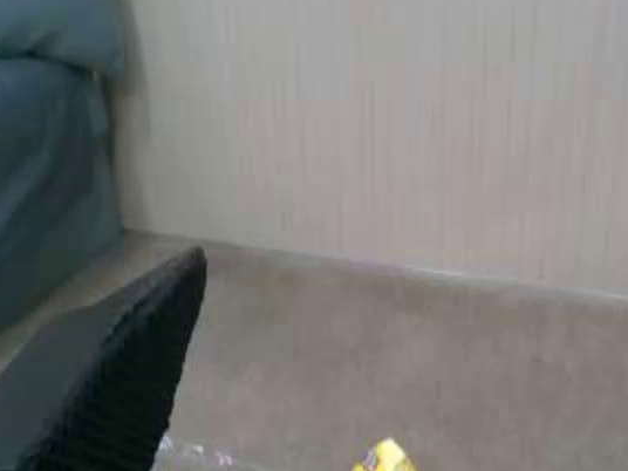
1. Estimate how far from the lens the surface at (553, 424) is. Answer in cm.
Around 71.1 centimeters.
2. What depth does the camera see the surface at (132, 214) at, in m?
Around 1.281 meters.
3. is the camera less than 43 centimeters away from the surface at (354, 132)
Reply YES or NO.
NO
